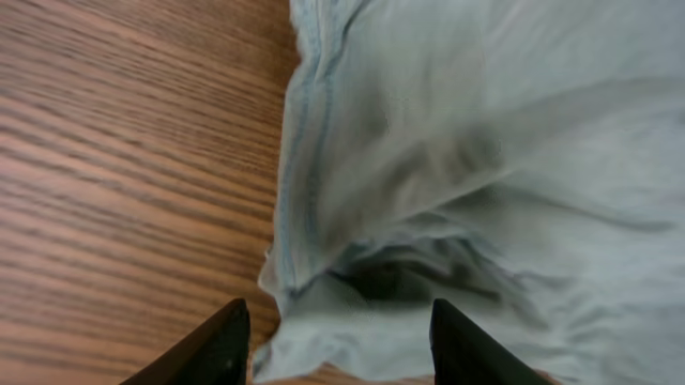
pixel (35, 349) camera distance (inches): 5.1
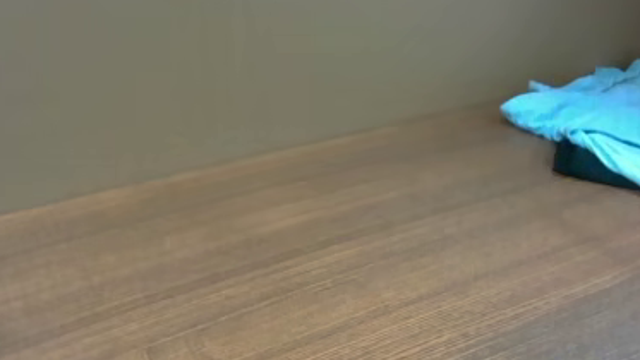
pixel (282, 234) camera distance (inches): 19.6
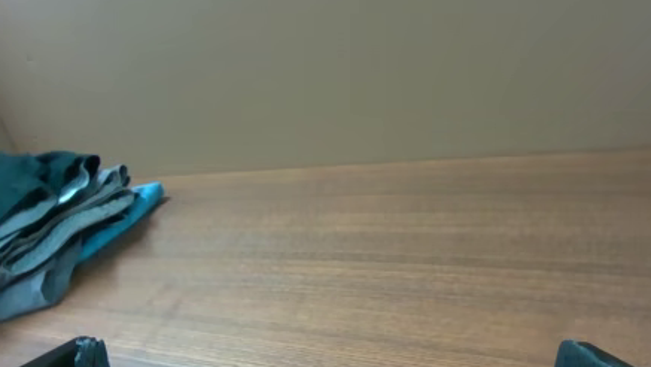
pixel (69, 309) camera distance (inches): 20.3
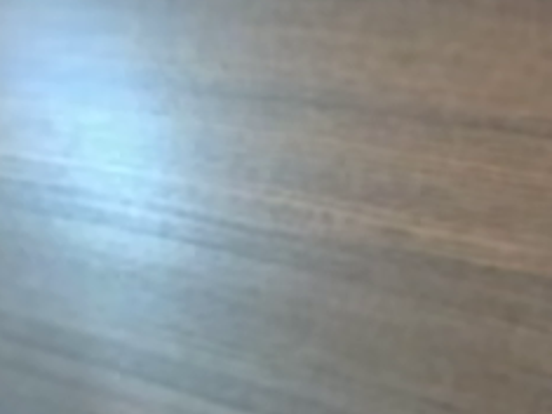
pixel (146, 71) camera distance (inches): 14.0
